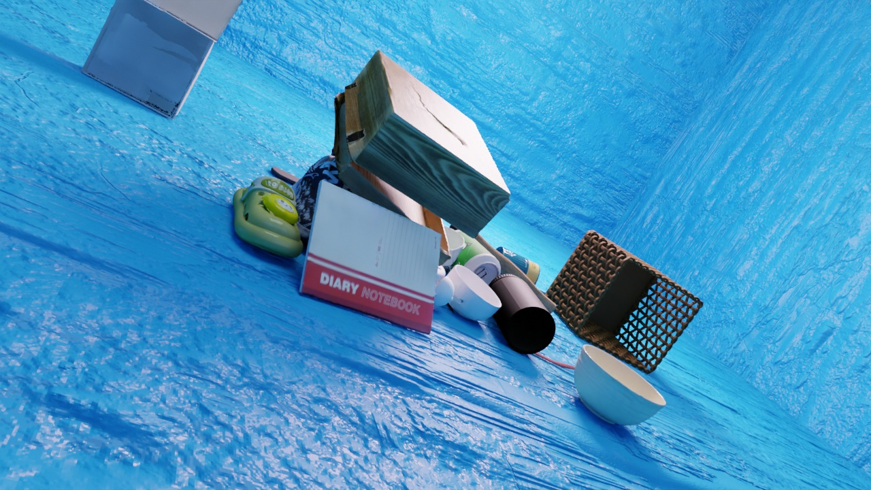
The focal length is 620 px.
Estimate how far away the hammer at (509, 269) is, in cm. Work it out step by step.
Edge pixels: (464, 233), (554, 310)
Physical size parallel to the image plane ≈ 27.1 cm
Size in pixels = sqrt((554 - 464)^2 + (310 - 233)^2) = 118 px
Distance = focal length * physical size / size in pixels = 620 * 27.1 / 118 = 142.4 cm
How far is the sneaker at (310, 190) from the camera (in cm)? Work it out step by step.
Edge pixels: (333, 155), (304, 242)
Physical size parallel to the image plane ≈ 14.2 cm
Size in pixels = sqrt((333 - 304)^2 + (242 - 155)^2) = 92 px
Distance = focal length * physical size / size in pixels = 620 * 14.2 / 92 = 95.7 cm
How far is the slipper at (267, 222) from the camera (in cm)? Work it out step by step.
Edge pixels: (270, 176), (270, 253)
Physical size parallel to the image plane ≈ 10.3 cm
Size in pixels = 253 - 176 = 77 px
Distance = focal length * physical size / size in pixels = 620 * 10.3 / 77 = 82.9 cm
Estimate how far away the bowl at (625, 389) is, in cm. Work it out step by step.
Edge pixels: (580, 351), (664, 406)
Physical size parallel to the image plane ≈ 15.9 cm
Size in pixels = sqrt((664 - 580)^2 + (406 - 351)^2) = 100 px
Distance = focal length * physical size / size in pixels = 620 * 15.9 / 100 = 98.6 cm
